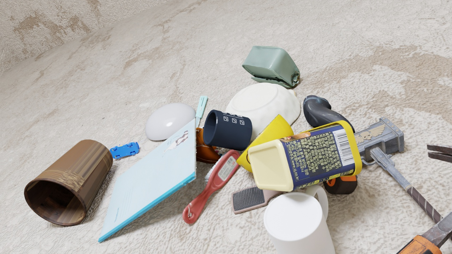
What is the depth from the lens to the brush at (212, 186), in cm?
61.5
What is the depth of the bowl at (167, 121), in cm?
88.1
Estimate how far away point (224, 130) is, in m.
0.63
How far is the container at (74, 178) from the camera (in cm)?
73.8
